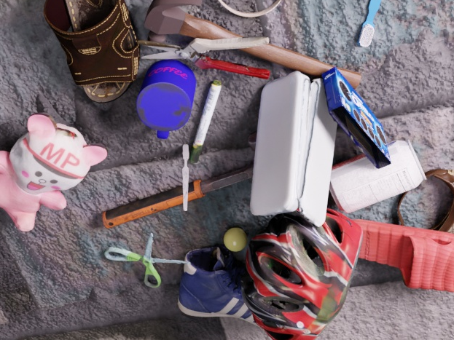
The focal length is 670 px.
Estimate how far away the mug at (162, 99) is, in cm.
99.1
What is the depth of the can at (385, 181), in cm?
103.0
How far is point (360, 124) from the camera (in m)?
0.952
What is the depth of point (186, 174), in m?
0.985
